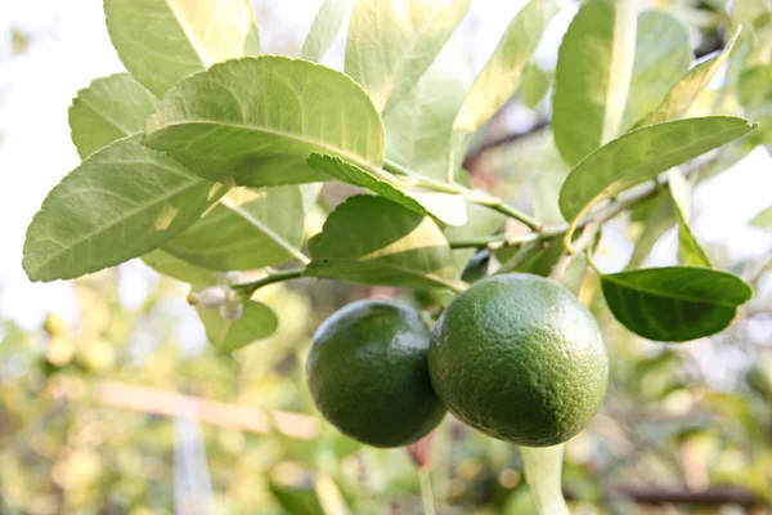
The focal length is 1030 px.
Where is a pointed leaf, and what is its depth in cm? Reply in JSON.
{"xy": [266, 122], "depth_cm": 25.3}
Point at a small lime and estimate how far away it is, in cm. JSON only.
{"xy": [375, 374], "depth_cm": 30.0}
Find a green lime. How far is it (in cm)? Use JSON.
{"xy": [520, 361], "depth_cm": 26.9}
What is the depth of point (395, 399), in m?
0.300
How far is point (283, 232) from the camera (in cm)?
31.9
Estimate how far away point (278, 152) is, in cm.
26.5
